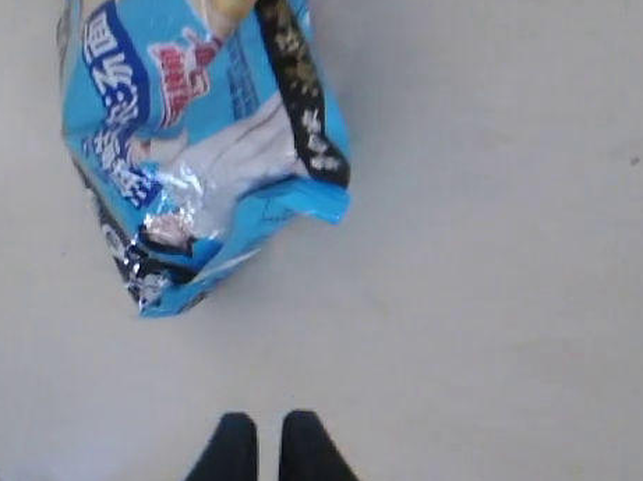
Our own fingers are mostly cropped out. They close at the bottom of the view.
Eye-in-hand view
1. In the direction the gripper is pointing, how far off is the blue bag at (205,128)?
10.4 cm
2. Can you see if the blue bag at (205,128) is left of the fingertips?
Yes
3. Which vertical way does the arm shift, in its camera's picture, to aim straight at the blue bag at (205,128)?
Up
